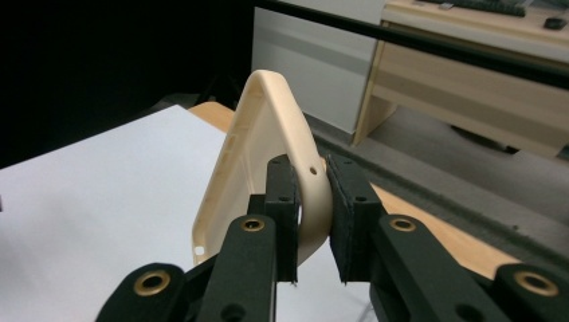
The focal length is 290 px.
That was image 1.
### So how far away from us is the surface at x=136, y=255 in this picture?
around 0.367 m

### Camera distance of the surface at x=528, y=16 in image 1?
around 1.163 m

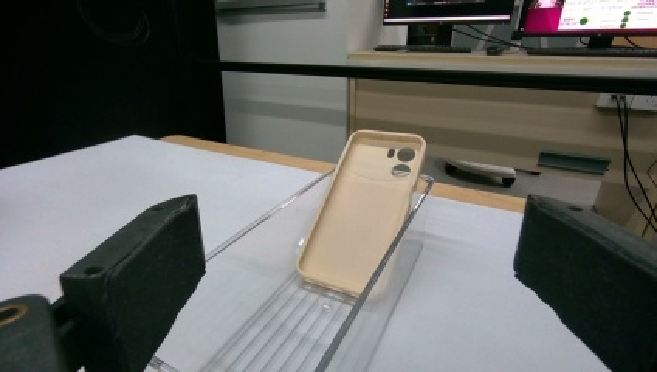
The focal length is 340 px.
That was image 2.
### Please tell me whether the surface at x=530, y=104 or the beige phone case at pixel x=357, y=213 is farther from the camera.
the surface at x=530, y=104

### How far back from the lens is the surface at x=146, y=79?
around 1.505 m

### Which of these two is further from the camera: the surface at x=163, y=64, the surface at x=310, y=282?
the surface at x=163, y=64

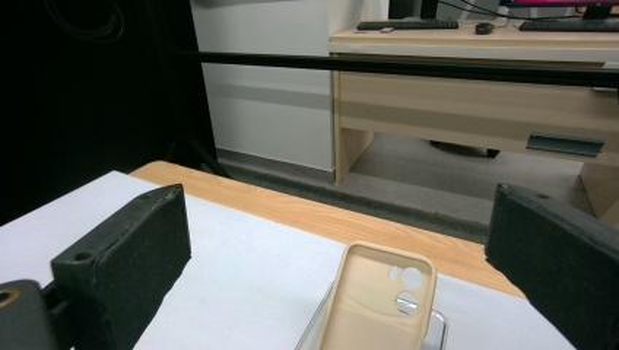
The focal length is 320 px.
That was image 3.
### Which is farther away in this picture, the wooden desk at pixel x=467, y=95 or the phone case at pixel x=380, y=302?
the wooden desk

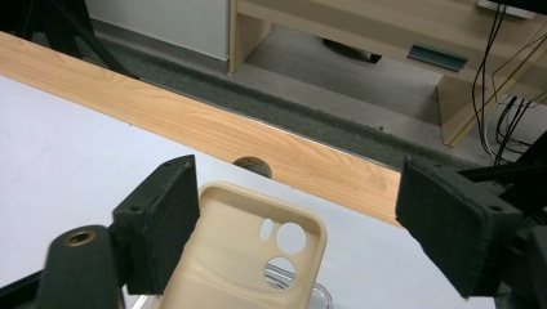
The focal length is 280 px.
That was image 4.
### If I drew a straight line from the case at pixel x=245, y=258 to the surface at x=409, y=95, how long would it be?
around 1.734 m

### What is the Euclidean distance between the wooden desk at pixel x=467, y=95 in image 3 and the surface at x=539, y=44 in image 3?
around 0.265 m

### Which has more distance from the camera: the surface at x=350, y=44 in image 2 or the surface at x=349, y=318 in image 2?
the surface at x=350, y=44 in image 2

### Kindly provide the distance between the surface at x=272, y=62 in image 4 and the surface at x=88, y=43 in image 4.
around 0.940 m

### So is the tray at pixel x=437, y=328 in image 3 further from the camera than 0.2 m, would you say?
yes

